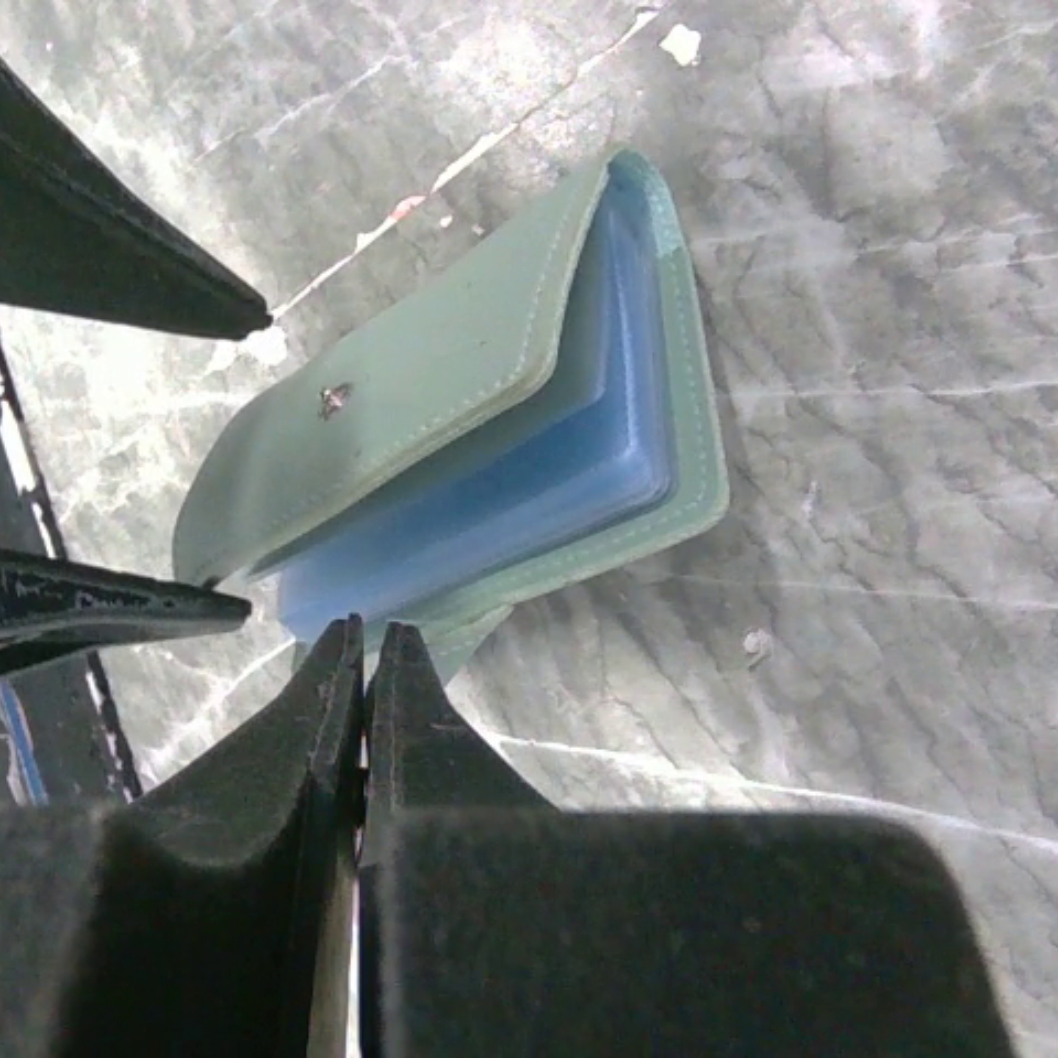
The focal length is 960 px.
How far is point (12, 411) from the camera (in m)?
0.347
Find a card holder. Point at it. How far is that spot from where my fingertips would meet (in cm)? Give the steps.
Where the fingertips would meet: at (374, 645), depth ~ 14.9 cm
Card holder: at (481, 457), depth ~ 16.3 cm
Ahead = object depth - fingertip depth = 16.3 - 14.9 = 1.4 cm
Right of the fingertips ~ 1.8 cm
Down from the fingertips ~ -3.0 cm
Distance = sqrt(ahead**2 + right**2 + down**2) = sqrt(1.4**2 + 1.8**2 + (-3.0)**2) = 3.8 cm
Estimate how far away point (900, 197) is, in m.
0.155
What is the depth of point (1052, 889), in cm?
15.5
